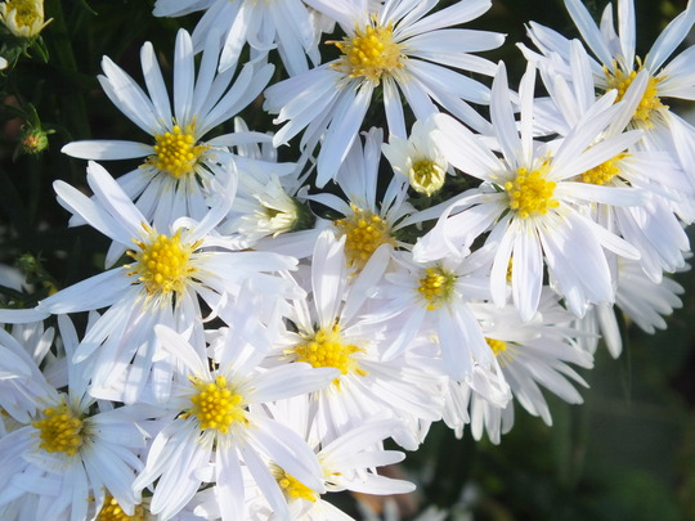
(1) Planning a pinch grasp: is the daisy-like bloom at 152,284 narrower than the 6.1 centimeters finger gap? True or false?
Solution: True.
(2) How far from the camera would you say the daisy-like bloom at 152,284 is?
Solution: It's 16.1 centimeters away.
